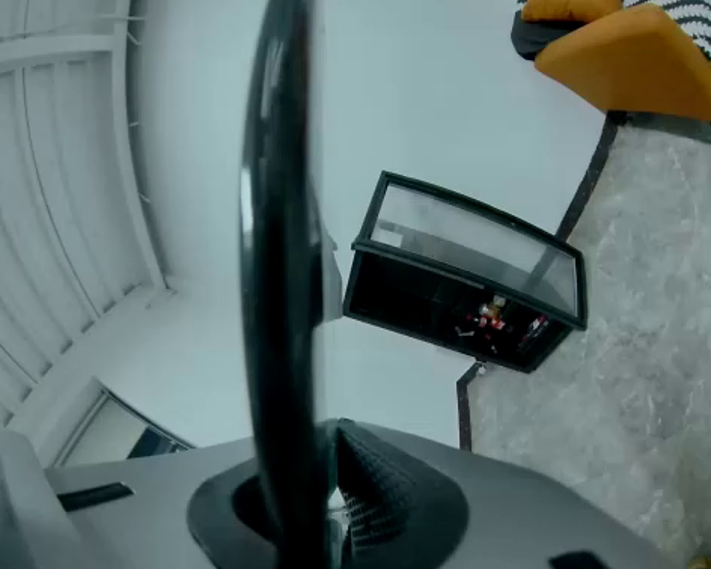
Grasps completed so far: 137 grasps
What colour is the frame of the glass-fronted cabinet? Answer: The cabinet's frame is black.
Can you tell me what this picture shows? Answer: It is a tilted, wide-angle view of a room with pale walls, a marbled grey floor, a piece of furniture with a glass panel, and part of an orange seat in the corner, with a gripper in the foreground.
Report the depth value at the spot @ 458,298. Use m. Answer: 1.193m
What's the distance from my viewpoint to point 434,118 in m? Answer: 0.840m
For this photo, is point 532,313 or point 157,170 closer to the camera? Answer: point 532,313
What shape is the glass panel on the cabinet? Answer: Roughly rectangular
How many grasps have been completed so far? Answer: So far, 137 grasps have been completed.
